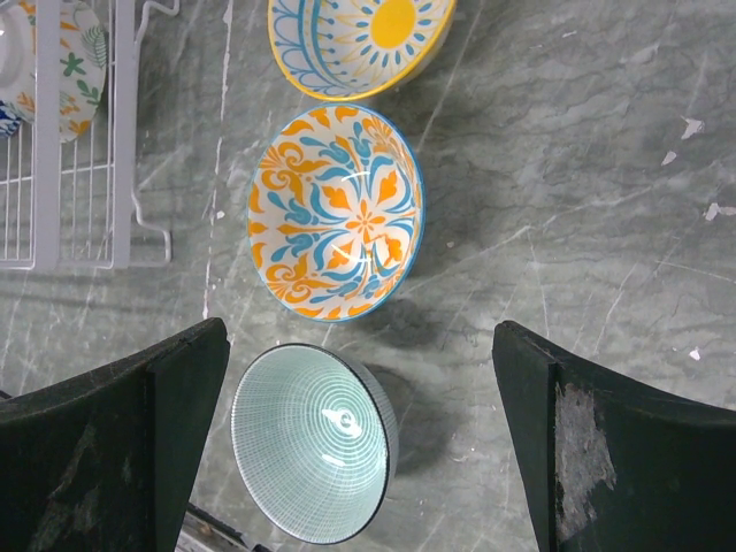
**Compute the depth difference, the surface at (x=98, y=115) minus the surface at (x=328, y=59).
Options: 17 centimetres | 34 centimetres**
17 centimetres

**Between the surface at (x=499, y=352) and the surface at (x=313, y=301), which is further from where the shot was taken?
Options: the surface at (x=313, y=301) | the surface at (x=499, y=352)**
the surface at (x=313, y=301)

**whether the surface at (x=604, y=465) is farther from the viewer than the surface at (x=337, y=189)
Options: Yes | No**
No

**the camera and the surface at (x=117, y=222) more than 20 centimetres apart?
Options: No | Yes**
Yes

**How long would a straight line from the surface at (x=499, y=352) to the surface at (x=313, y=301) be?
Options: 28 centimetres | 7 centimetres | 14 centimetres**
14 centimetres

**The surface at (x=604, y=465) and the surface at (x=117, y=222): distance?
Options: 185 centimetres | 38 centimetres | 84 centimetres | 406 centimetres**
38 centimetres

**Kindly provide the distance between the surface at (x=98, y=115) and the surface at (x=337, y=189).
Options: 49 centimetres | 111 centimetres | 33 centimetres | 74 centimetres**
33 centimetres

